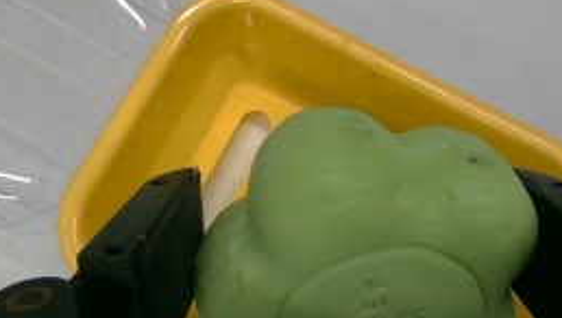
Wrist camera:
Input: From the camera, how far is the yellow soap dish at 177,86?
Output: approx. 5.5in
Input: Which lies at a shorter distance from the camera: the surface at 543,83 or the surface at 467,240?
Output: the surface at 467,240
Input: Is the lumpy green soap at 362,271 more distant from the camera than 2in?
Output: yes
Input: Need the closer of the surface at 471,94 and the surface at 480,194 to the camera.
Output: the surface at 480,194
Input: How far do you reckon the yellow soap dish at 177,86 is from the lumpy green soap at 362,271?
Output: approx. 3.5in
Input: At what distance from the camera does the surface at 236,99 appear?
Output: approx. 6.1in
